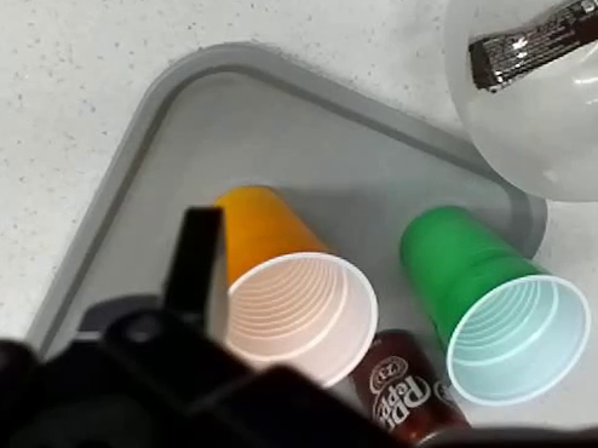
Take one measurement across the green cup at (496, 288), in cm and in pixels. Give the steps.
True span ≈ 12.5 cm
Endpoints: (463, 210), (540, 393)
Apparent span = sqrt((540 - 463)^2 + (393 - 210)^2) = 199 px
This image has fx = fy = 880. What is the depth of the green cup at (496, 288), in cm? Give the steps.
Depth = focal length * true span / apparent span = 880 * 12.5 / 199 = 55.3 cm
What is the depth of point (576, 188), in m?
0.54
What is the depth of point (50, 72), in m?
0.50
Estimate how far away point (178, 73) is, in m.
0.51
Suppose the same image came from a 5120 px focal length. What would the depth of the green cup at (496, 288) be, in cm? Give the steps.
Depth = focal length * true span / apparent span = 5120 * 12.5 / 199 = 321.6 cm
